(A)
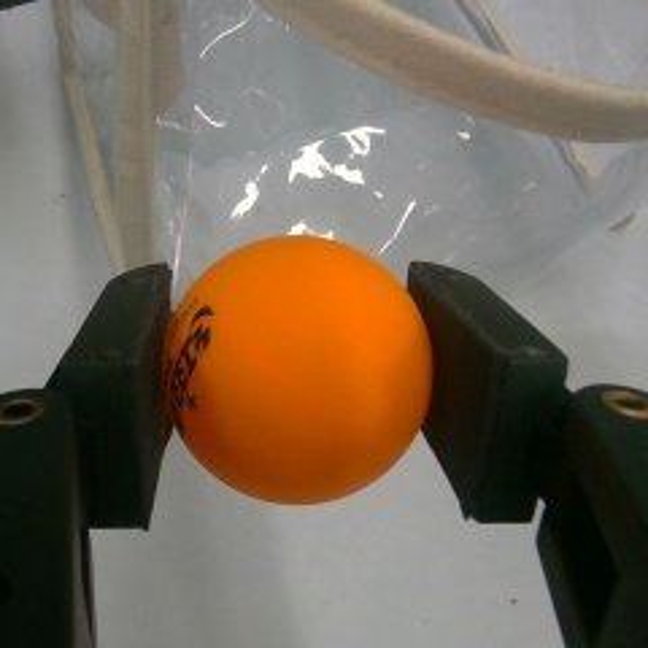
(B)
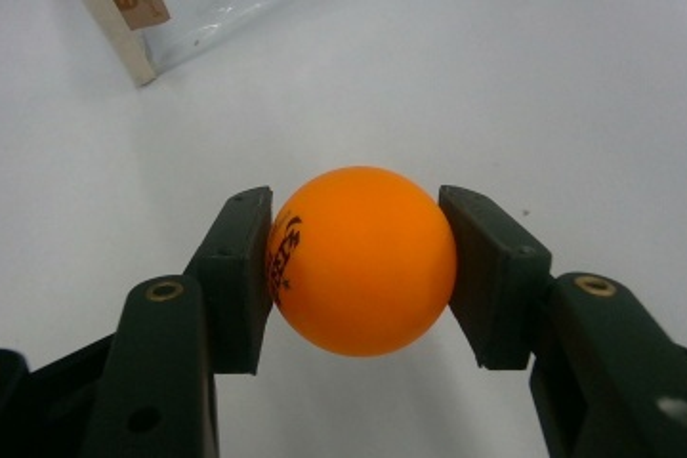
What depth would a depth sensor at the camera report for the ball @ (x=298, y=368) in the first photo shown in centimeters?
8.3 centimeters.

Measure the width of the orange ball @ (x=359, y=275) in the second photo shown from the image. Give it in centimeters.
4.1 centimeters.

